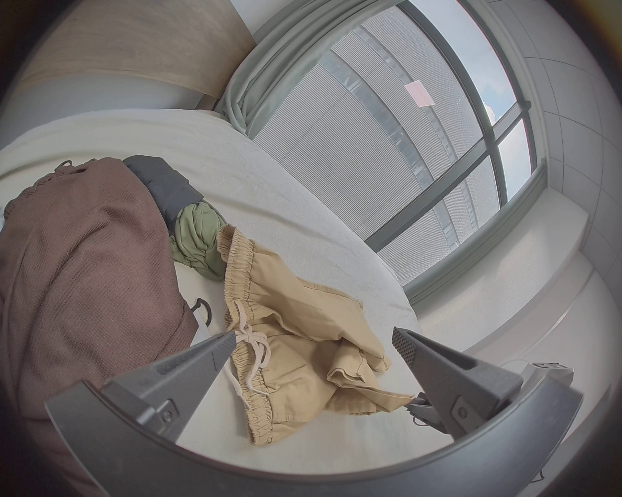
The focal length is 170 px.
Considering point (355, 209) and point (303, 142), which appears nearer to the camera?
point (303, 142)

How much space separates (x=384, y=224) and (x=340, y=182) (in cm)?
58.4

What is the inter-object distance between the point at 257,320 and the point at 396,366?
50.2 cm

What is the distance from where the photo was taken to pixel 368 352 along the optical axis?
10.88 inches

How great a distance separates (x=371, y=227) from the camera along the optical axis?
57.86 inches

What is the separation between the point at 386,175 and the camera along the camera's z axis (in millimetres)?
1195

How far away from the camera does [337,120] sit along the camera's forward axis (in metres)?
0.944

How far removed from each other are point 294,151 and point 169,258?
1120 millimetres

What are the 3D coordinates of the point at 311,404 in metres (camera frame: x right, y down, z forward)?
(0.001, 0.204, 0.171)

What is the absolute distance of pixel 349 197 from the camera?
129.0 centimetres

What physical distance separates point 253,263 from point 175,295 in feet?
0.327

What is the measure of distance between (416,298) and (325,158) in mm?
1763

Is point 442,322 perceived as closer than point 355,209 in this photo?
No

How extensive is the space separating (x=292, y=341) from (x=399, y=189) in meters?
1.445

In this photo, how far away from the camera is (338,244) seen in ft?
2.522

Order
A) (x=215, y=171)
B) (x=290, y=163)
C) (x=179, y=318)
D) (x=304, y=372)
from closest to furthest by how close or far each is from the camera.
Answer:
1. (x=179, y=318)
2. (x=304, y=372)
3. (x=215, y=171)
4. (x=290, y=163)

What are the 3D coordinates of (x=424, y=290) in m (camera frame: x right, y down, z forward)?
(1.292, 0.477, 1.655)

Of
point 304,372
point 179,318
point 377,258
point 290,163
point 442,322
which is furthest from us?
point 442,322

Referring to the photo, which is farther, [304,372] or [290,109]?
[290,109]

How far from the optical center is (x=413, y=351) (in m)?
0.070

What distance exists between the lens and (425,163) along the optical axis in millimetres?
1130

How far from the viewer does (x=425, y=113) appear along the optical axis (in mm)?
893

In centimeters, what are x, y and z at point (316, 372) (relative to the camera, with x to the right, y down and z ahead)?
(0.9, 18.1, 21.1)
